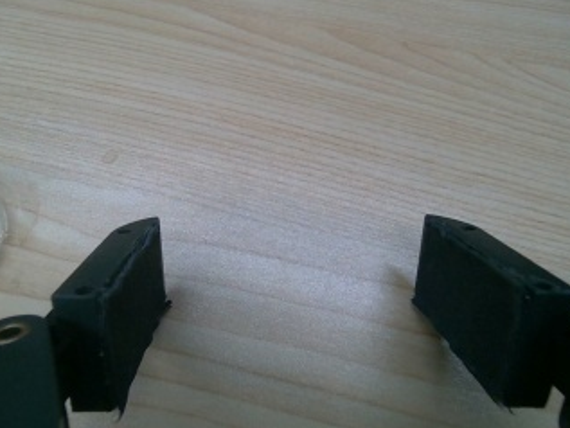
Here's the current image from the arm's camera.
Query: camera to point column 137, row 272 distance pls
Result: 7.1 cm.
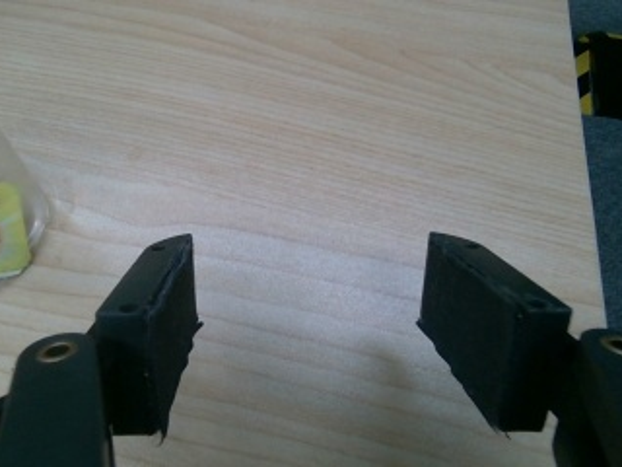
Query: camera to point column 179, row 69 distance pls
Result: 17.7 cm.
